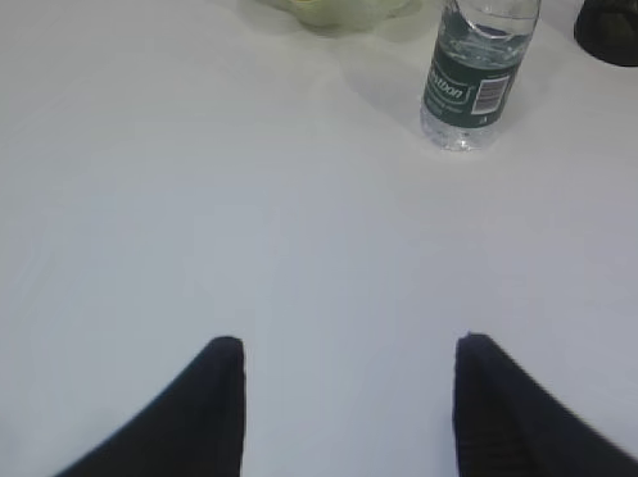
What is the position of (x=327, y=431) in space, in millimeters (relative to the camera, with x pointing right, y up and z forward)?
(5, -103, 341)

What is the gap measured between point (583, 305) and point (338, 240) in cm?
16.0

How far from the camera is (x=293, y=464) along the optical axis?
1.084ft

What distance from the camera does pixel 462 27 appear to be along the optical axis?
39.2 centimetres

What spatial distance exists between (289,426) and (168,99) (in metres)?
0.273

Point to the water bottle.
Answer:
[479, 50]

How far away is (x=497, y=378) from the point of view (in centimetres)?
9.8

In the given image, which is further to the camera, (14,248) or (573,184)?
(573,184)

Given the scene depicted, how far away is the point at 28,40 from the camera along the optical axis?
52.2 centimetres

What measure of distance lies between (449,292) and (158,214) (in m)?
0.197

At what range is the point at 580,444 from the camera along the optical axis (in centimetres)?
8.1

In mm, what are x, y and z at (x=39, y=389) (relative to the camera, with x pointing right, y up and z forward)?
(-150, -81, 350)

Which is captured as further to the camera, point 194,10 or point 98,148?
point 194,10

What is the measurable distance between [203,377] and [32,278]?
0.328m

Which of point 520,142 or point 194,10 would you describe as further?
point 194,10

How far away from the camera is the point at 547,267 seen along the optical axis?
410mm

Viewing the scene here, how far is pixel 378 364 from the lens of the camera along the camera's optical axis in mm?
365

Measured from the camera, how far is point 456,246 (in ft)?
1.367
